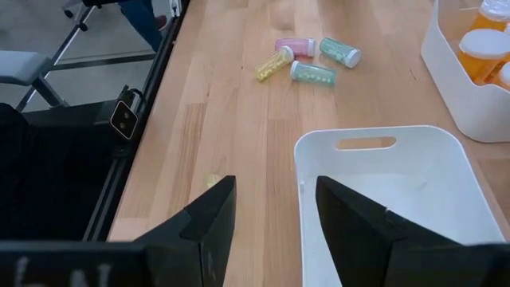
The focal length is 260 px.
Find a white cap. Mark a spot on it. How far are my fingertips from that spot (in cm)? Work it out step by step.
Where the fingertips would meet: at (279, 187), depth ≈ 10.9 cm
White cap: at (353, 58), depth ≈ 38.3 cm
Forward = object depth - fingertip depth = 38.3 - 10.9 = 27.4 cm
Right of the fingertips ≈ 13.6 cm
Down from the fingertips ≈ -14.3 cm
Straight-line distance = √(forward² + right² + down²) = √(27.4² + 13.6² + (-14.3)²) = 33.8 cm
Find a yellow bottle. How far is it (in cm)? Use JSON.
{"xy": [484, 46], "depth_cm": 28.6}
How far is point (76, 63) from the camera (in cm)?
195.8
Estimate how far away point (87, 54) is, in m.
2.004
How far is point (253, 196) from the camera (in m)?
0.305
